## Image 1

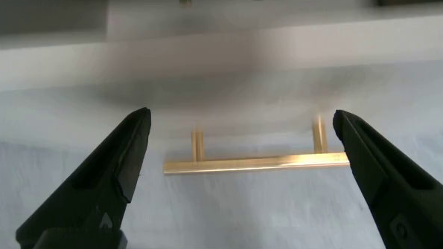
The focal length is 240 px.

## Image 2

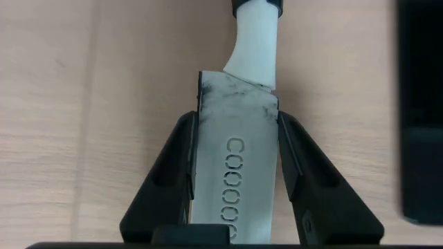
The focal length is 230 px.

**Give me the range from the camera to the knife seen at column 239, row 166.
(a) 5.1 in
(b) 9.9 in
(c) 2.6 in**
(a)

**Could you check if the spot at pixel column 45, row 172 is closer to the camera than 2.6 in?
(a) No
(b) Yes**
(a)

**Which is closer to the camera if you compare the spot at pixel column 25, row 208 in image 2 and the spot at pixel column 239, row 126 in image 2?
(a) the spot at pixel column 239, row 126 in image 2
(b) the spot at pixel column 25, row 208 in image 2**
(a)

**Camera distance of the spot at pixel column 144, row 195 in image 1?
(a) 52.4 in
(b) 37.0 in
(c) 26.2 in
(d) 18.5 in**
(c)

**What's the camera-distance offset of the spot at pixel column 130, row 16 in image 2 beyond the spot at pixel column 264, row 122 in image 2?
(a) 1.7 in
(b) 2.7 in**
(a)

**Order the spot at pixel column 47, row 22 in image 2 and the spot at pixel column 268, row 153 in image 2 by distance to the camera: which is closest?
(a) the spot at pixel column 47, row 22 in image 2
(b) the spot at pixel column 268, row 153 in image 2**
(b)

